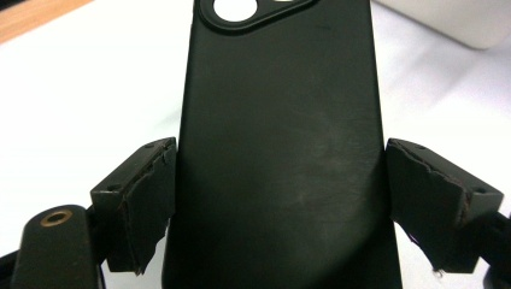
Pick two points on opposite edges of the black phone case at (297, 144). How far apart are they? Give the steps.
Actual size ~ 6.7 cm
Edges: (178, 144), (382, 144)
Size in the image = 382 - 178 = 204 px
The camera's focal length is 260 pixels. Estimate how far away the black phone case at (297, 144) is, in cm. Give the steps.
Distance = focal length * actual size / size in the image = 260 * 6.7 / 204 = 8.5 cm
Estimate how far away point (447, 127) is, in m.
0.216
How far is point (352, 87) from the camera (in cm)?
9.1
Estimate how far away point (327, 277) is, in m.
0.076
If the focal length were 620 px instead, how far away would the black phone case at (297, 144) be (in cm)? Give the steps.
Distance = focal length * actual size / size in the image = 620 * 6.7 / 204 = 20.4 cm
